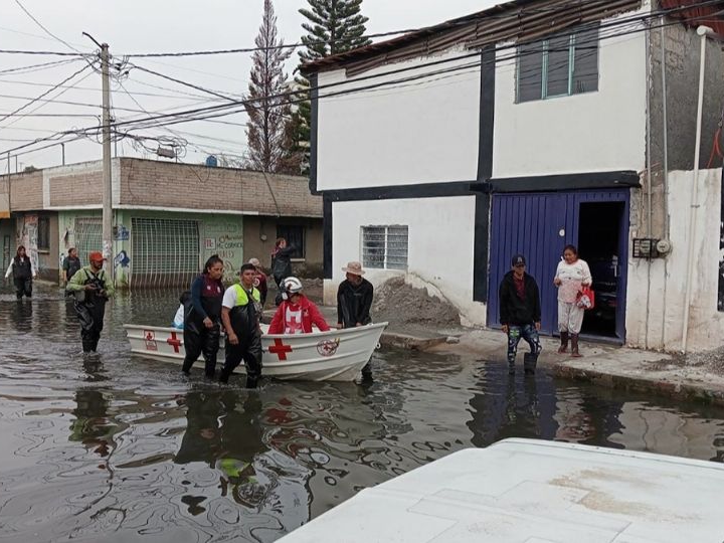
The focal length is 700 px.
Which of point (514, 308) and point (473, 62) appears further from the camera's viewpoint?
point (473, 62)

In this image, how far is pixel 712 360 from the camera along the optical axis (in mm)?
9641

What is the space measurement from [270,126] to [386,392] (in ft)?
111

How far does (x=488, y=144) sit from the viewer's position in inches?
527

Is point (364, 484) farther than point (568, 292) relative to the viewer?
No

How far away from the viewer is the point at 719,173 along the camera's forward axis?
10.3m

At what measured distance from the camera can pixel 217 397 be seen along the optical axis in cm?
887

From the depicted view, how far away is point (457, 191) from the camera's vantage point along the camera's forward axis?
14031 mm

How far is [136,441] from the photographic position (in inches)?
276

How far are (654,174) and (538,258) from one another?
2.55 metres

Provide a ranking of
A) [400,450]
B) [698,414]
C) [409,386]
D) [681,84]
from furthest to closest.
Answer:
[681,84] > [409,386] > [698,414] > [400,450]

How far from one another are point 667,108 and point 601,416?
19.4ft

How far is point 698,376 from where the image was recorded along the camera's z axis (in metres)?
9.19

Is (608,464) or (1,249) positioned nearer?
(608,464)

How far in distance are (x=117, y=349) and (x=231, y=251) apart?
52.7 ft

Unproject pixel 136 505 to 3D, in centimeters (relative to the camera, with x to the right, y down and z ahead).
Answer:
(-171, 178, 538)

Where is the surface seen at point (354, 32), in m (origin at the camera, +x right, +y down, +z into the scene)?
(-0.39, -12.80, 37.48)

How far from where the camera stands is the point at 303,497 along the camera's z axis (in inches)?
216

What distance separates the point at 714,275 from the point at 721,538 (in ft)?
30.0

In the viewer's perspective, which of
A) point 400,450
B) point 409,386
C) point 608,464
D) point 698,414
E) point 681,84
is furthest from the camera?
point 681,84

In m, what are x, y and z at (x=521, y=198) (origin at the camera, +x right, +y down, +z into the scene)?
(2.98, -1.36, 12.94)

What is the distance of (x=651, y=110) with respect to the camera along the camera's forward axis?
1098cm

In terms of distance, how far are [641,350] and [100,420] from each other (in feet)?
26.7
